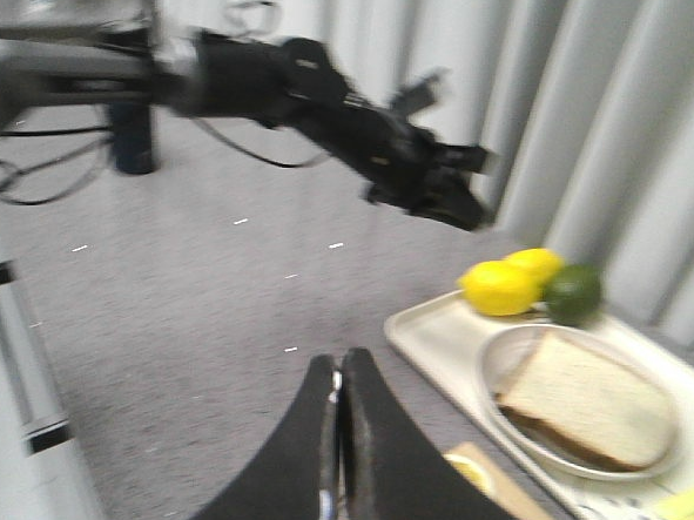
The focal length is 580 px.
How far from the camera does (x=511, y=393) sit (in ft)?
1.783

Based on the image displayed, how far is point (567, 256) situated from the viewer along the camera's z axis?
826 mm

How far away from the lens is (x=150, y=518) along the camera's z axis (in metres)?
0.447

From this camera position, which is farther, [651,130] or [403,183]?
[651,130]

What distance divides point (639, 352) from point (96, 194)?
756 millimetres

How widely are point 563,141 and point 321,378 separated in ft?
2.669

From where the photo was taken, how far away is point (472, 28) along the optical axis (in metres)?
0.851

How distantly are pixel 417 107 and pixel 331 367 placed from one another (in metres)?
0.425

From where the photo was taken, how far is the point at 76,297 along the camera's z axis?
0.653 meters

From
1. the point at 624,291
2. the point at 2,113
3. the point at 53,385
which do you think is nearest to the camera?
the point at 2,113

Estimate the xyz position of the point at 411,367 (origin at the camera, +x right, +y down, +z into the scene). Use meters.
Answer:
(0.068, 0.114, 0.619)

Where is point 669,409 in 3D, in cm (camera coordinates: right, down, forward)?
(28.9, 13.3, 53.3)

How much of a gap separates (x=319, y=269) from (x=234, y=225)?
15.4 centimetres

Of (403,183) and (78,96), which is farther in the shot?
(403,183)

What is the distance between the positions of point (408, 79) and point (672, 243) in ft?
1.758

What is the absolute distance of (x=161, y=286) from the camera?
2.257ft

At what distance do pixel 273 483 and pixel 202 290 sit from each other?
64.1cm

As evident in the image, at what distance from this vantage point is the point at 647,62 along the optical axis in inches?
26.38

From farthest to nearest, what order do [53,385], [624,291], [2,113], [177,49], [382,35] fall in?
[382,35] → [624,291] → [53,385] → [177,49] → [2,113]

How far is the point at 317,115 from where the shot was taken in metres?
0.425

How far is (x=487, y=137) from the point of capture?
894 mm

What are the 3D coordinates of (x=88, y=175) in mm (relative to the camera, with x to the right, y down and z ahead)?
(-402, -132, 892)
